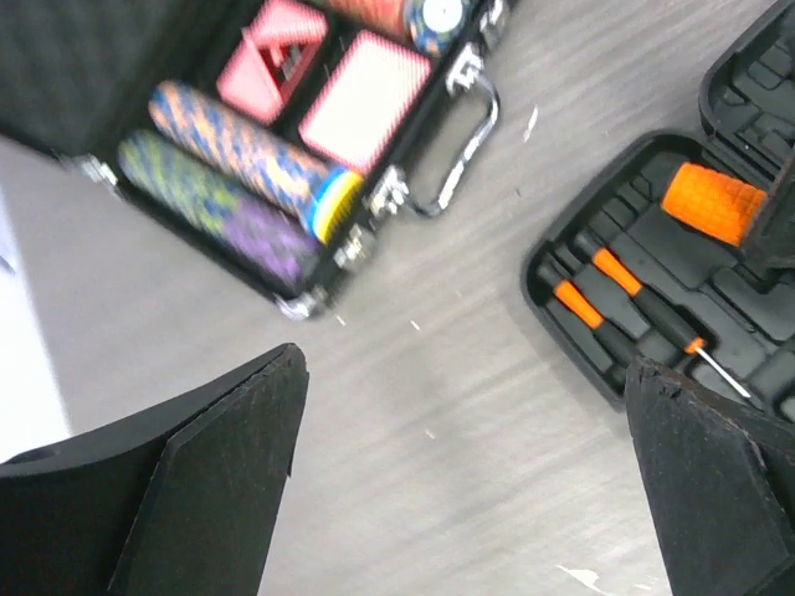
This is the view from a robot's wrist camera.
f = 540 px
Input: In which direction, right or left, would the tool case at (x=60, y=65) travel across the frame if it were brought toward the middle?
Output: right
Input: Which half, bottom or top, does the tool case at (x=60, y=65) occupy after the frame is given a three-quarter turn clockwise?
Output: bottom
